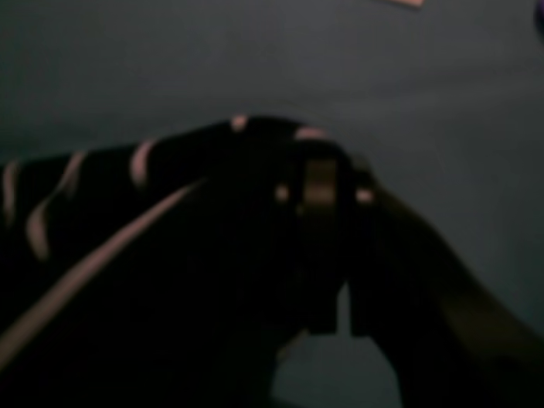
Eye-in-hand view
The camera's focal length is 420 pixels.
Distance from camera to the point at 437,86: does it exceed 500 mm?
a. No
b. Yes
a.
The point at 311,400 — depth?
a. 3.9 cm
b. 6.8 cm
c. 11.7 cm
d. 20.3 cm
d.
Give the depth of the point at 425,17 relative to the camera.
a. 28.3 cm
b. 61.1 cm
a.
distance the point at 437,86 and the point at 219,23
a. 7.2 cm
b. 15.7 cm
b.
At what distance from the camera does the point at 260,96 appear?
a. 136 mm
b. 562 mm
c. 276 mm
c.
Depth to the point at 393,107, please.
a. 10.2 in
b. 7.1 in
a.
